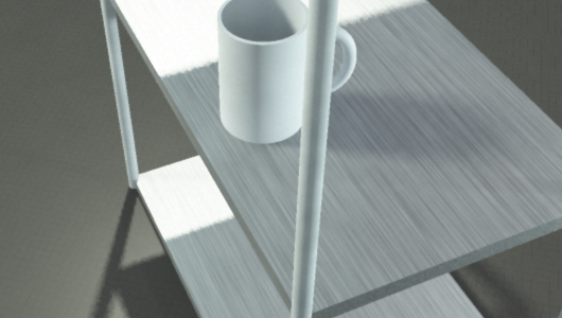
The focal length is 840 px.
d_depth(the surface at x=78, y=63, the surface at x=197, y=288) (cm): 27.8
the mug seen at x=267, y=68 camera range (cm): 58.4
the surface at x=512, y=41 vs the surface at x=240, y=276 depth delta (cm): 31.5
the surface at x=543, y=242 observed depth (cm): 94.4
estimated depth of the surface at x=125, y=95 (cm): 88.4
